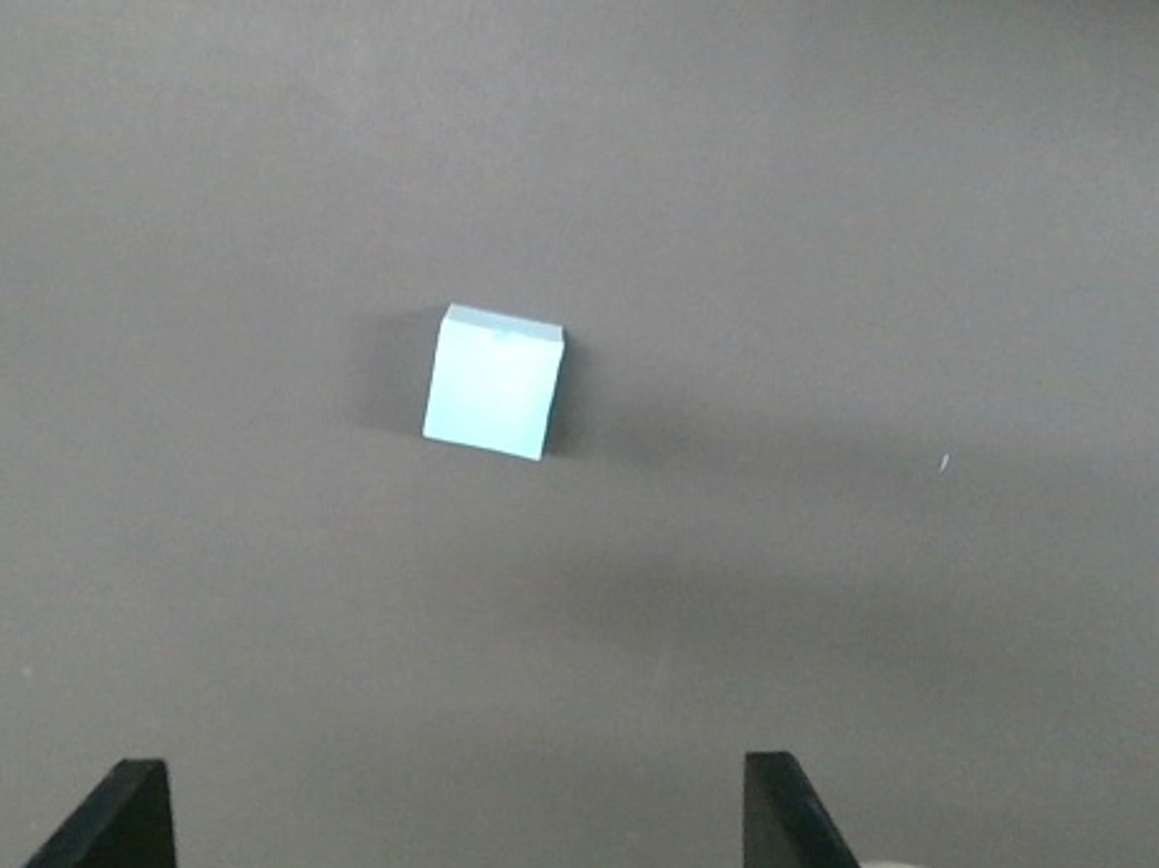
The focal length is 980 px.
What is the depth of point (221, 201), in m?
0.51
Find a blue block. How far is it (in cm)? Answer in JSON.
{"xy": [497, 368], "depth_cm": 46.4}
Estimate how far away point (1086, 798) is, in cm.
59.3
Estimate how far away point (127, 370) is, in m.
0.54
